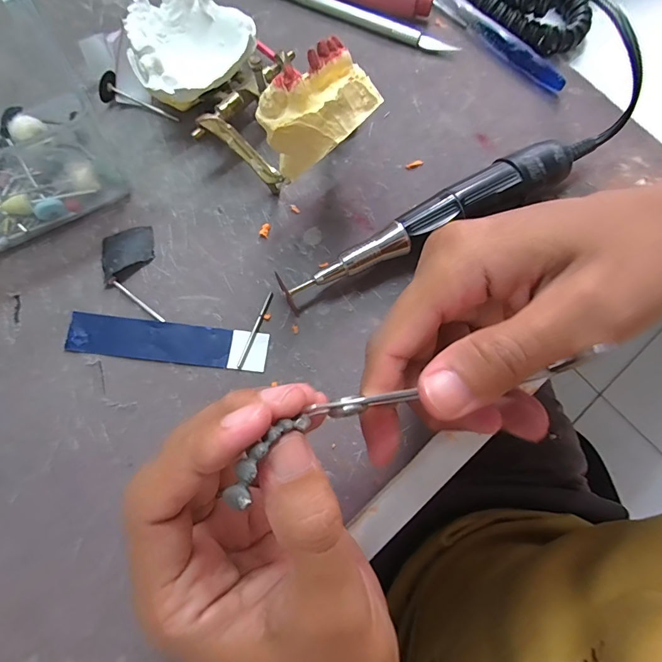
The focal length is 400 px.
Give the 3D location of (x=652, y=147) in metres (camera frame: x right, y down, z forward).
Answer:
(0.201, -0.115, 0.250)

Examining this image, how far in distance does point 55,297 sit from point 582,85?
34.5cm

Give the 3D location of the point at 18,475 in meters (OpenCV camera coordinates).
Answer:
(-0.149, 0.069, 0.192)

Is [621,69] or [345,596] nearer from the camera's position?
[345,596]

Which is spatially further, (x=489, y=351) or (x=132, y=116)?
(x=132, y=116)

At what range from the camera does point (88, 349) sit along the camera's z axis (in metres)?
0.208

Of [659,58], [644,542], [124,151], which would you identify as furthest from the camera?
[659,58]

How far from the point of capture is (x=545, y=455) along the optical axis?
0.465 metres

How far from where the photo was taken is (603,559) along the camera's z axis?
0.303 metres

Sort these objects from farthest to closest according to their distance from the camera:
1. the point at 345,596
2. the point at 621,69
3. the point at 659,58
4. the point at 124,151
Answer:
1. the point at 621,69
2. the point at 659,58
3. the point at 124,151
4. the point at 345,596

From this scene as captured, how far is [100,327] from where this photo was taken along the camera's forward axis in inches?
8.31

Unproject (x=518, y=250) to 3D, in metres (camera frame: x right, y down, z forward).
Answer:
(0.059, -0.026, 0.127)

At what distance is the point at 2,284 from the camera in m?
0.216

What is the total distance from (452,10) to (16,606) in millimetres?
419

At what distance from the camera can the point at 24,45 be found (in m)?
0.255

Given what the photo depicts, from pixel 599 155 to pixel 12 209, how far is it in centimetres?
33.8

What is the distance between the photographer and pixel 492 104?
0.259m

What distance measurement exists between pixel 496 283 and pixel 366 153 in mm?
150

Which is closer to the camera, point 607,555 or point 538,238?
point 538,238

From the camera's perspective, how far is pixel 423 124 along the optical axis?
25.3 cm

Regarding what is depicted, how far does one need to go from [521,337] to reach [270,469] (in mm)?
83

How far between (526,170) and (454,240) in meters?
0.114

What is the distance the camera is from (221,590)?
129 millimetres
